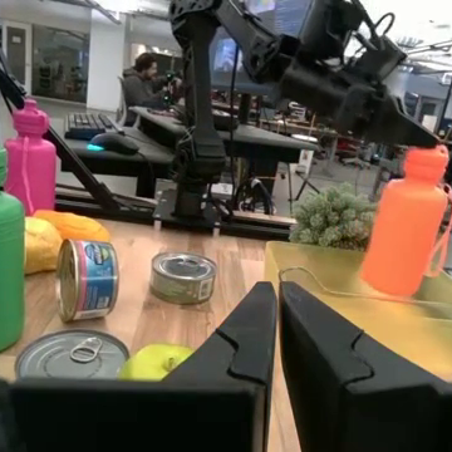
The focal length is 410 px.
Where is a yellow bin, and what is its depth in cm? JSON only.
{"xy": [402, 319], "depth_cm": 42.2}
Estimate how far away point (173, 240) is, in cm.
70.3
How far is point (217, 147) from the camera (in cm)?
72.4
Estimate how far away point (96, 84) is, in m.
4.900
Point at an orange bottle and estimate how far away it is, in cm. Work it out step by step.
Pixel: (407, 220)
Endpoints: (377, 210), (440, 226)
Size in pixels = sqrt((440 - 377)**2 + (226 - 210)**2) = 65 px
Real size ~ 7.5 cm
Depth = focal length * real size / size in pixels = 410 * 7.5 / 65 = 47.3 cm
